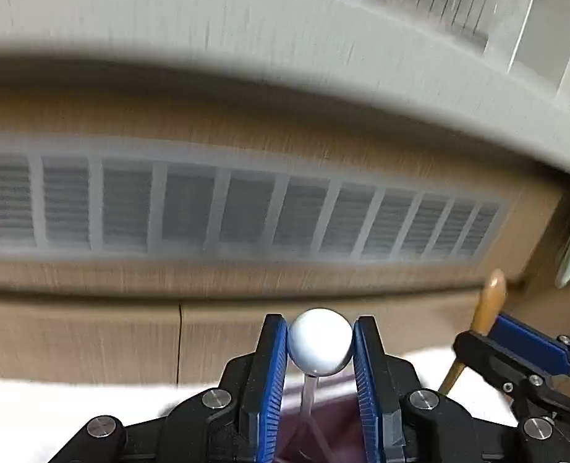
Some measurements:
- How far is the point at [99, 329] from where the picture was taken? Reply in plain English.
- Depth: 260 millimetres.
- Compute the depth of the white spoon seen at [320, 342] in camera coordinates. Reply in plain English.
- It's about 112 millimetres away.
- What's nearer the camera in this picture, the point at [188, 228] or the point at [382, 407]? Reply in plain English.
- The point at [382, 407], by the look of it.
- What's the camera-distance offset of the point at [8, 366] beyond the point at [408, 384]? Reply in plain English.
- I'd say 165 millimetres.
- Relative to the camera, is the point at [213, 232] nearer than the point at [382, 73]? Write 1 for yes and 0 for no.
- 0
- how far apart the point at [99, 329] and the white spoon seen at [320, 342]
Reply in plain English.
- I get 217 millimetres.
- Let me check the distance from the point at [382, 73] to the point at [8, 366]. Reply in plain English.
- They're about 360 millimetres apart.
